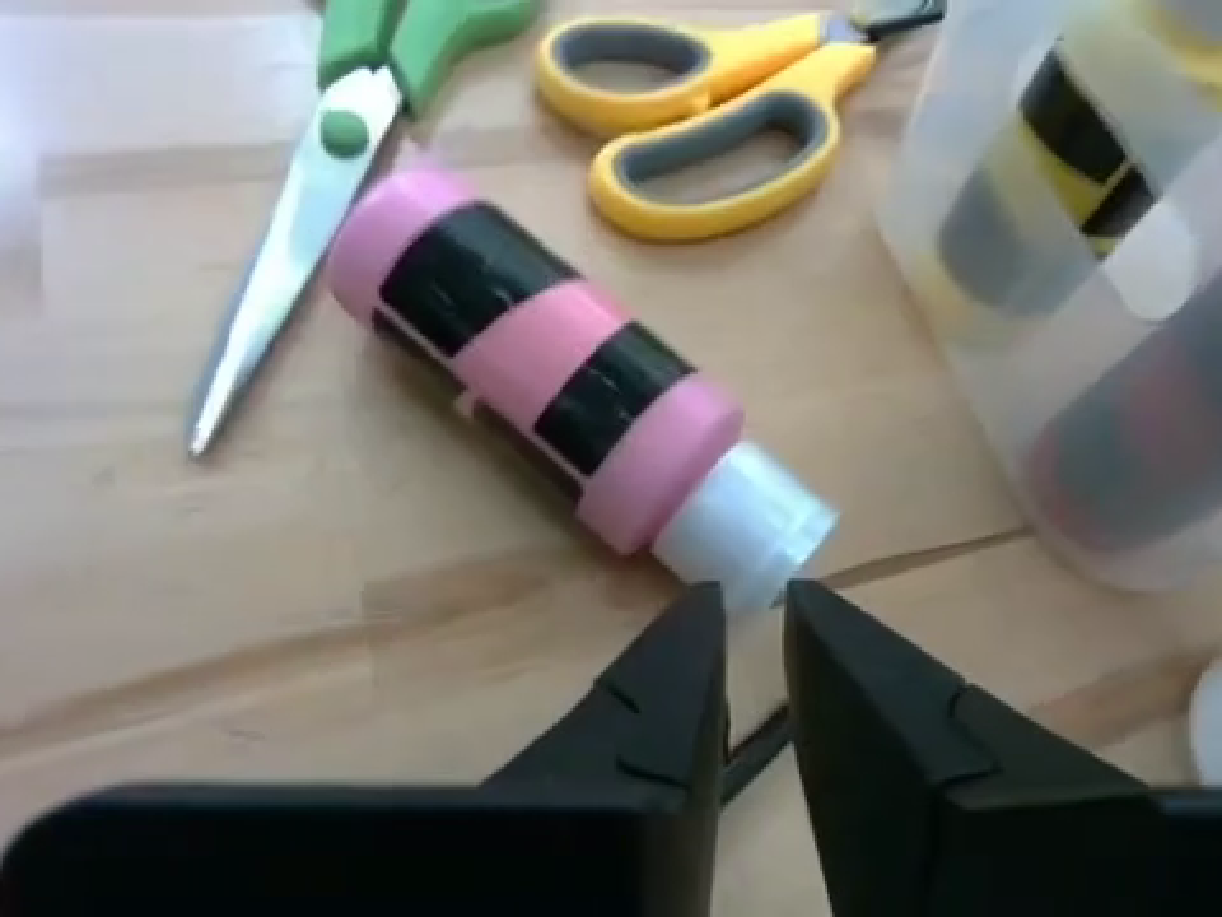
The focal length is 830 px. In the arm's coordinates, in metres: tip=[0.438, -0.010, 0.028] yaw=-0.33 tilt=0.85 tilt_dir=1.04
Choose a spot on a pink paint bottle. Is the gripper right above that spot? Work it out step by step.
Pink paint bottle: at (530, 352)
Spot straight below the gripper: (685, 686)
Offset right in the picture ≈ -0.034 m
Offset up in the picture ≈ 0.046 m
Picture right, in the arm's axes = (cos(yaw), sin(yaw)) = (cos(-0.33), sin(-0.33)) = (0.946, -0.324)
Picture up, in the arm's axes = (-sin(yaw), cos(yaw)) = (0.324, 0.946)
Move = offset right × picture right + offset up × picture up = -0.034 × (0.946, -0.324) + 0.046 × (0.324, 0.946) = (-0.017, 0.055) m
Target = tip + move = (0.438, -0.010) + (-0.017, 0.055) = (0.421, 0.045) m
Distance to move = √((-0.017)² + 0.055²) = 0.058 m
Lined up (within 0.02 m)? 0.058 ≥ 0.02, so no
